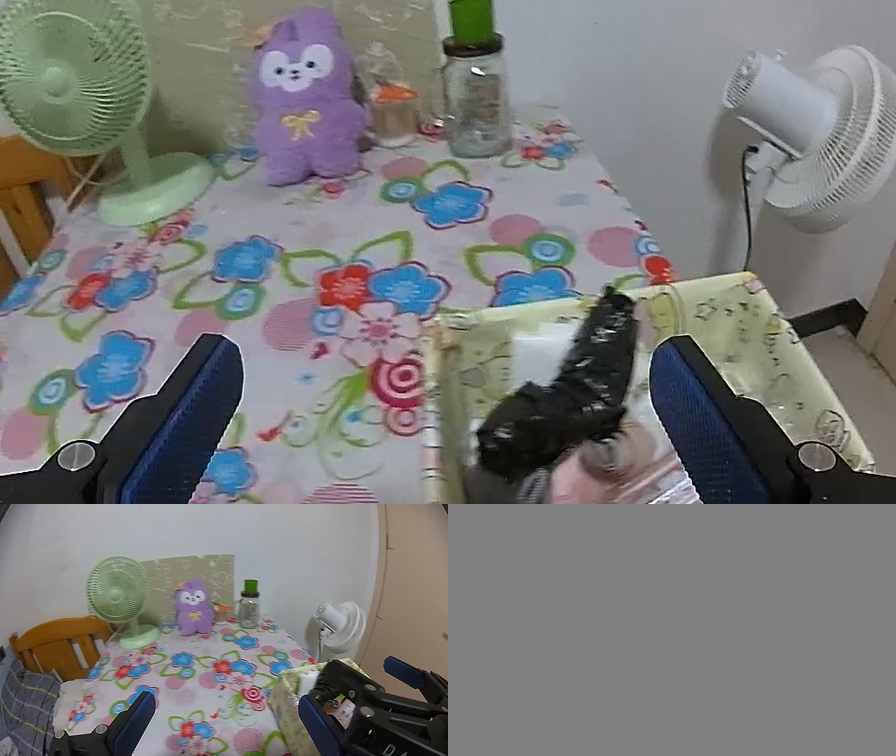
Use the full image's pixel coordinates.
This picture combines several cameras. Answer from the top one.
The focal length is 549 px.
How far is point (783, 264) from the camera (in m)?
1.032
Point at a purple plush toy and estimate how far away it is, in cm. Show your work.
Pixel: (303, 96)
Endpoints: (253, 102), (354, 88)
Size in pixels = √((354 − 253)² + (102 − 88)²) = 102 px
True size ≈ 12.8 cm
Depth = focal length × true size / size in pixels = 549 × 12.8 / 102 = 68.9 cm
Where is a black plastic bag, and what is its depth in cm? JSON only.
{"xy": [572, 383], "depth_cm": 23.3}
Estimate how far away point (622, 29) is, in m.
0.752
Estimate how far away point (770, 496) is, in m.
0.062
